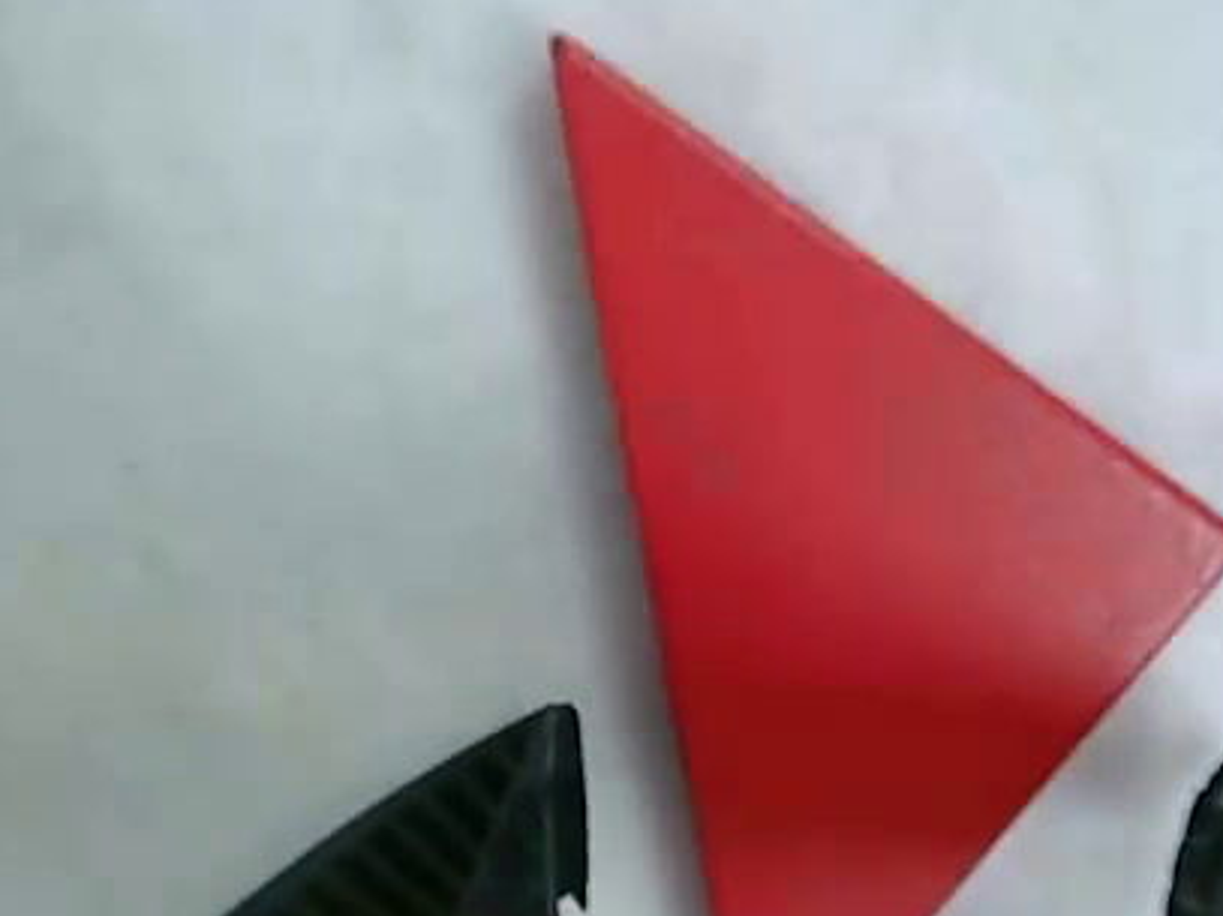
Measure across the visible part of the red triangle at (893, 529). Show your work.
True size ≈ 4.3 cm
Endpoints: (647, 577), (1166, 477)
Apparent size = √((1166 − 647)² + (577 − 477)²) = 529 px
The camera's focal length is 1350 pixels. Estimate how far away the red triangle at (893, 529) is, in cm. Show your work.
Depth = focal length × true size ÷ apparent size = 1350 × 4.3 ÷ 529 = 11.0 cm
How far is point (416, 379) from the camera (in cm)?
11.6
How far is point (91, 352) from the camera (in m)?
0.116
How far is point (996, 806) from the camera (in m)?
0.116
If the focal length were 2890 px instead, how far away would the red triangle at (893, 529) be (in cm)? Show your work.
Depth = focal length × true size ÷ apparent size = 2890 × 4.3 ÷ 529 = 23.5 cm
